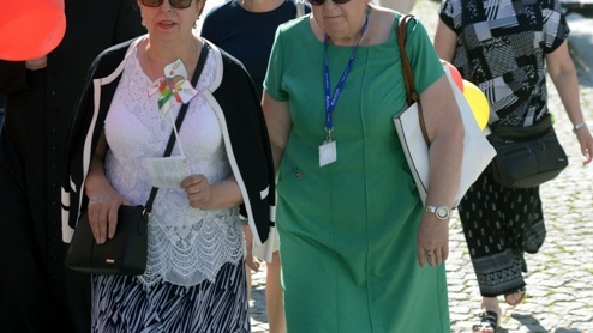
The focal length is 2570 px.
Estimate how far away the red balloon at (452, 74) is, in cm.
950.1
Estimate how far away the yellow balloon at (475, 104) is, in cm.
1054.6
